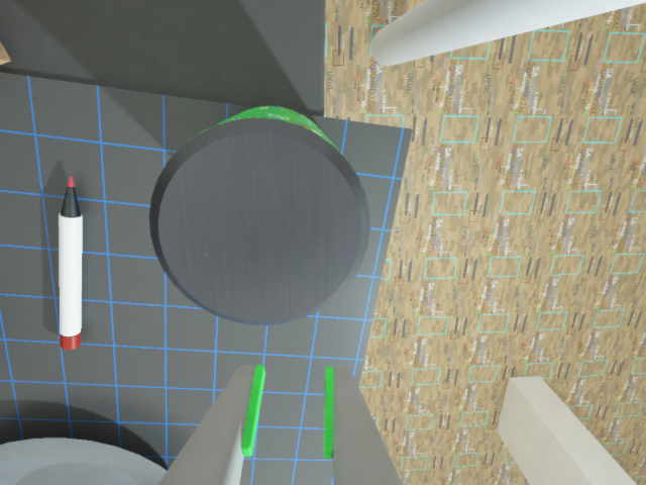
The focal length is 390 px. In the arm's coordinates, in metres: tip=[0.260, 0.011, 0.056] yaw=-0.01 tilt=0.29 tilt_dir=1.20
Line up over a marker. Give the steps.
Marker: at (70, 269)
Going straight down, the gripper lands at: (293, 306)
Error right in the picture ≈ -0.131 m
Error up in the picture ≈ -0.029 m (measured parallel to the ground, though from here the point appears above the landing spot)
Picture right, in the arm's axes = (cos(yaw), sin(yaw)) = (cos(-0.01), sin(-0.01)) = (1.000, -0.010)
Picture up, in the arm's axes = (-sin(yaw), cos(yaw)) = (0.010, 1.000)
Move = error right × picture right + error up × picture up = -0.131 × (1.000, -0.010) + (-0.029) × (0.010, 1.000) = (-0.131, -0.028) m
Goal = tip + move = (0.260, 0.011) + (-0.131, -0.028) = (0.129, -0.017) m
Distance to move = √((-0.131)² + (-0.028)²) = 0.134 m
Lined up to begin with (within 0.02 m)? 0.134 ≥ 0.02, so no
